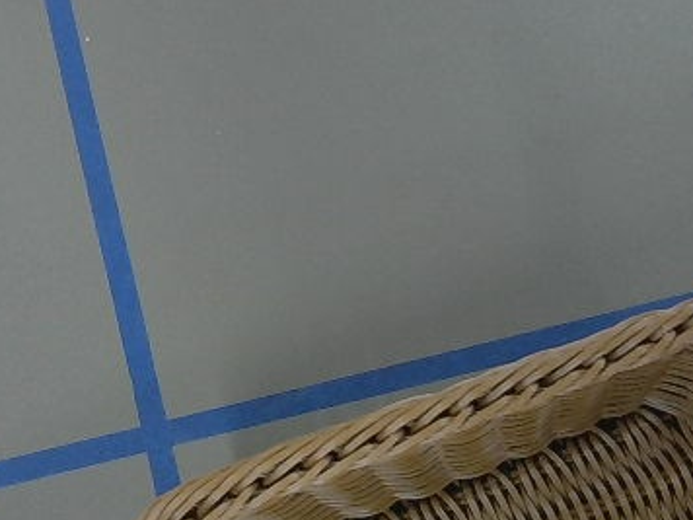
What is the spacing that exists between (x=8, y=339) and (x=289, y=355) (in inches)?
4.34

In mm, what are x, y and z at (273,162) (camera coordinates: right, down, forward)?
(-29, -39, 369)

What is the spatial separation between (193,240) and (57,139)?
6.9 centimetres

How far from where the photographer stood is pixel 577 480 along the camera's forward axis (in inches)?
13.02

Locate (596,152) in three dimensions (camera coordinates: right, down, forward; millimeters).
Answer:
(102, -43, 372)

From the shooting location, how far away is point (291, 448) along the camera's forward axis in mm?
277

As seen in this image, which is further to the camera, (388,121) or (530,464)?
(388,121)

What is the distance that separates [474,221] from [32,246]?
0.177m

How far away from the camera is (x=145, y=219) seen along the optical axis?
0.364m

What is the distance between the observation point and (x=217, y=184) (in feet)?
1.205

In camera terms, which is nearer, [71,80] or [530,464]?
[530,464]

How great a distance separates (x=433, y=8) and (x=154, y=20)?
114 millimetres

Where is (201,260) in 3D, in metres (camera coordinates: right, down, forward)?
(-0.058, 0.000, 0.361)

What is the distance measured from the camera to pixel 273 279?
36.0cm

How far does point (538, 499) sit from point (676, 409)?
0.062 meters

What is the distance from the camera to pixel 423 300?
0.359m

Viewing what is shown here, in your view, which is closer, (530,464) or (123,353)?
(530,464)

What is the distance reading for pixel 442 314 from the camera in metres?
0.359

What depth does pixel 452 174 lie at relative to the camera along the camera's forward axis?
1.213 feet

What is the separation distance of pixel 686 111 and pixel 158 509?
0.261 m

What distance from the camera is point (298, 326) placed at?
357 millimetres
